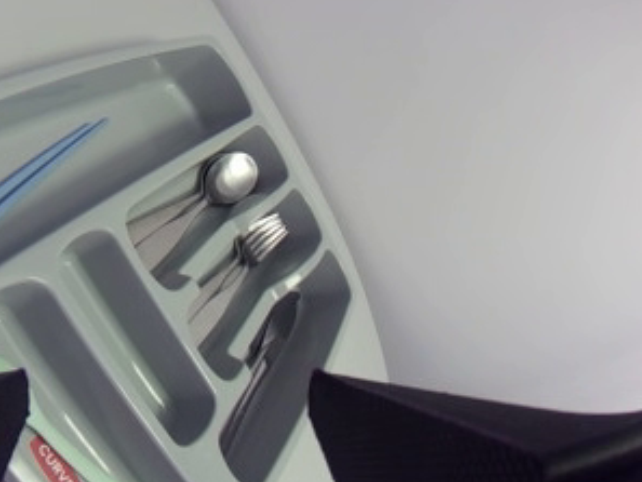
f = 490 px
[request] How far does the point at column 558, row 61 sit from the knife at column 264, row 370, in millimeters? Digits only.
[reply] 525
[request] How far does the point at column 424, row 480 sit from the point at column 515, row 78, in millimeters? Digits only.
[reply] 624
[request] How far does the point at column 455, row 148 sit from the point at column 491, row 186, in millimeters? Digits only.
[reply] 73
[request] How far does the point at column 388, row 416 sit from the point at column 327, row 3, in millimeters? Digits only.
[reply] 630
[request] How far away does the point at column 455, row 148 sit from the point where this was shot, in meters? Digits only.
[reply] 0.643
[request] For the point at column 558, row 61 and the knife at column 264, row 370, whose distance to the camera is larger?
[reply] point at column 558, row 61
